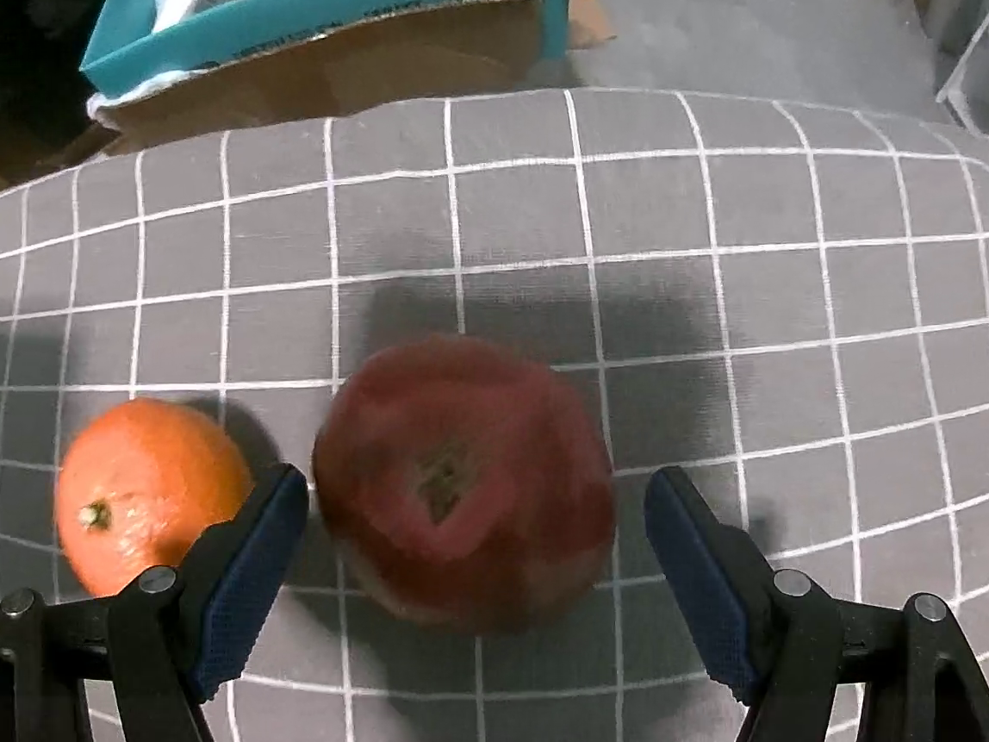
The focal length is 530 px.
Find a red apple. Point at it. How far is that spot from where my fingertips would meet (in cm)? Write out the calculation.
Where the fingertips would meet: pixel (481, 483), depth ≈ 12.9 cm
Red apple: pixel (466, 483), depth ≈ 8.9 cm
Forward = object depth - fingertip depth = 8.9 - 12.9 = -4.0 cm
Right of the fingertips ≈ -0.3 cm
Down from the fingertips ≈ -1.1 cm
Straight-line distance = √(forward² + right² + down²) = √((-4.0)² + (-0.3)² + (-1.1)²) = 4.2 cm
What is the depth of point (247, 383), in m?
0.163
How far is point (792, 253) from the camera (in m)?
0.151
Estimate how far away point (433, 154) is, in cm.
16.3
